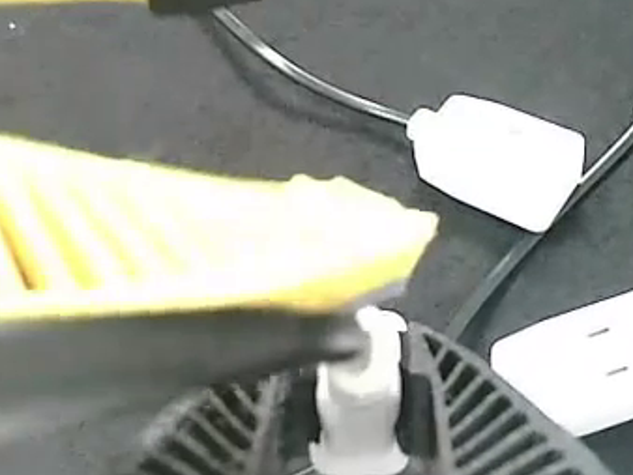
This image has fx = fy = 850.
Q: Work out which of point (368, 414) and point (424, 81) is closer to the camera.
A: point (368, 414)
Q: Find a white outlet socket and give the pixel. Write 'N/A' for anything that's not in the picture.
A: (596, 359)
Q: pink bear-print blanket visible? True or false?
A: false
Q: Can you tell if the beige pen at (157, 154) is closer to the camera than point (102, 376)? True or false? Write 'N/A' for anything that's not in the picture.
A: N/A
